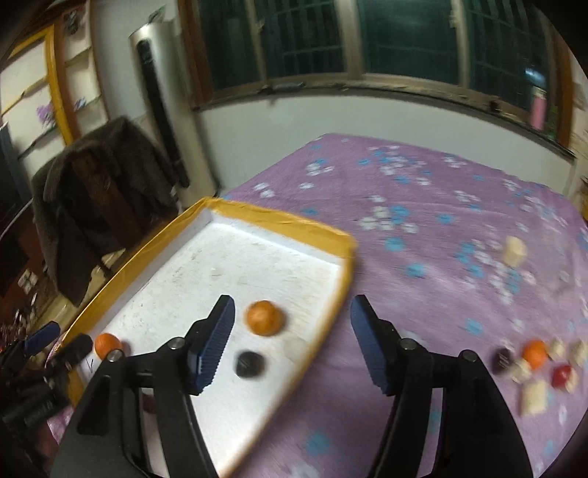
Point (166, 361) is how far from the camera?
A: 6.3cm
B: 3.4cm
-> A
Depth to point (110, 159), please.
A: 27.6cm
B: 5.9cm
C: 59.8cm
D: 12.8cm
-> C
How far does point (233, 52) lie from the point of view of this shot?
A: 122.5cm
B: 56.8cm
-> A
